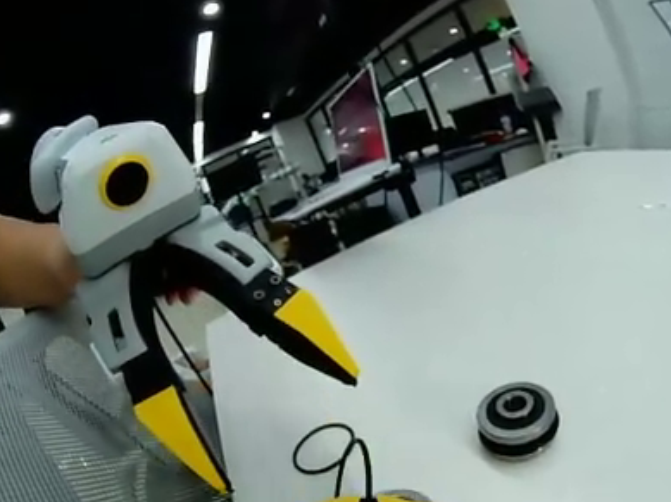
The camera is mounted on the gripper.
How far away from the viewer does the spot at pixel [490, 433] sit? Measure in inches. -> 5.7 inches.
How far away from the viewer does the spot at pixel [489, 135] sit? Measure in inches. -> 97.9 inches.
How far away from the viewer does the spot at pixel [94, 225] sit? Measure in inches. -> 5.9 inches.
How far away from the viewer does the spot at pixel [369, 361] sit? Measure in inches. -> 11.3 inches.
How far away from the viewer does the spot at pixel [423, 150] sit? Measure in inches. -> 108.5 inches.
How far away from the viewer does the spot at pixel [325, 144] sit? Measure in inches. -> 213.7 inches.
